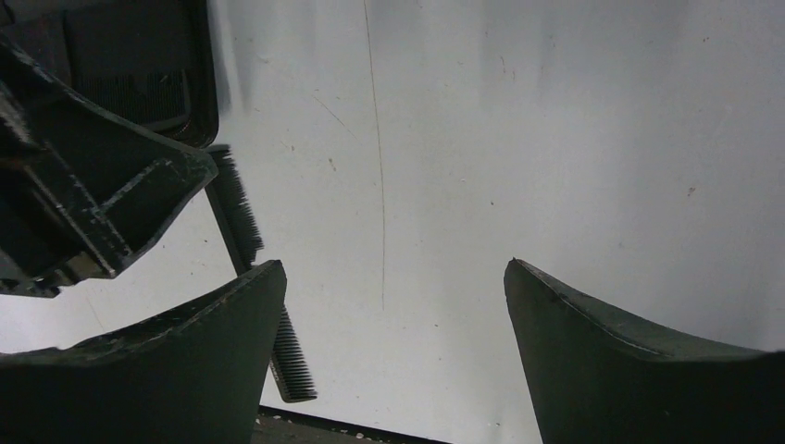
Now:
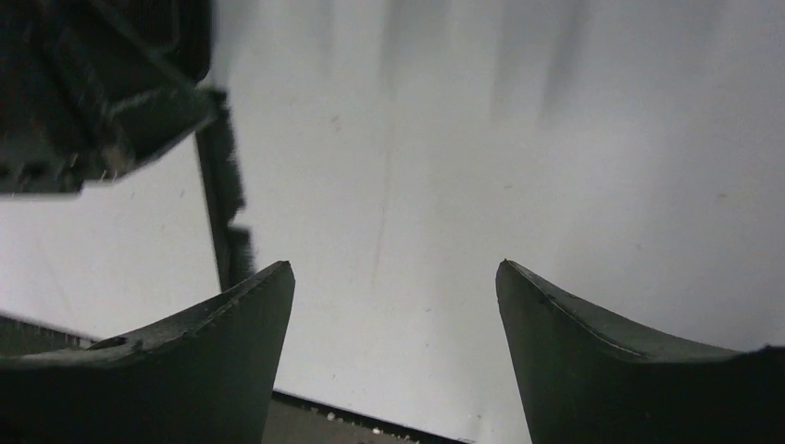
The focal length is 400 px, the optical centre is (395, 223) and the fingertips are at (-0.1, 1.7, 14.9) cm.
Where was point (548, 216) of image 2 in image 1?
[537, 224]
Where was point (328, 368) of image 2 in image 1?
[352, 390]
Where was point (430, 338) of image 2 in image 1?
[443, 352]
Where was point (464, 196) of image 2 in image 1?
[456, 213]
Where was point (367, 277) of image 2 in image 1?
[377, 300]
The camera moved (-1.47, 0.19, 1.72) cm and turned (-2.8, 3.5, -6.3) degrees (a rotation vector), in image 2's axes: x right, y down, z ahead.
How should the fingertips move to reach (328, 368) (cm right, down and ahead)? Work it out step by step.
In image 1: (352, 390)
Lens distortion: small
With the camera's turn undone = (352, 390) rotated by (2.8, -3.5, 6.3) degrees = (311, 362)
Disparity in x = 311 - 328 = -17 px
Pixels from centre = 311 - 395 = -84 px
Depth = (focal length * move right - pixels from centre * move ahead) / disparity = (400 * (-1.47) - (-84) * 1.72) / (-17) = (-588 - (-144.48)) / (-17) = -443.52 / (-17) = 26.1 cm
Right of the camera = (x - centre x) * depth / focal length = (328 - 395) * 26.1 / 400 = -4.4 cm
Down from the camera = (y - centre y) * depth / focal length = (368 - 223) * 26.1 / 400 = 9.5 cm
Offset = (right, down, depth) - fingertips = (-4.4, 9.5, 26.1) - (-0.1, 1.7, 14.9) = (-4.3, 7.8, 11.2) cm
Would the fingertips close on that exact spot? no
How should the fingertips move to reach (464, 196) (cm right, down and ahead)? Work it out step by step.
In image 1: (456, 213)
Lens distortion: small
With the camera's turn undone = (456, 213) rotated by (2.8, -3.5, 6.3) degrees = (433, 199)
Disparity in x = 433 - 464 = -31 px
Pixels from centre = 433 - 395 = 38 px
Depth = (focal length * move right - pixels from centre * move ahead) / disparity = (400 * (-1.47) - 38 * 1.72) / (-31) = (-588 - 65.36) / (-31) = -653.36 / (-31) = 21.1 cm
Right of the camera = (x - centre x) * depth / focal length = (464 - 395) * 21.1 / 400 = 3.6 cm
Down from the camera = (y - centre y) * depth / focal length = (196 - 223) * 21.1 / 400 = -1.4 cm
Offset = (right, down, depth) - fingertips = (3.6, -1.4, 21.1) - (-0.1, 1.7, 14.9) = (3.7, -3.1, 6.2) cm
Would the fingertips close on that exact spot? no
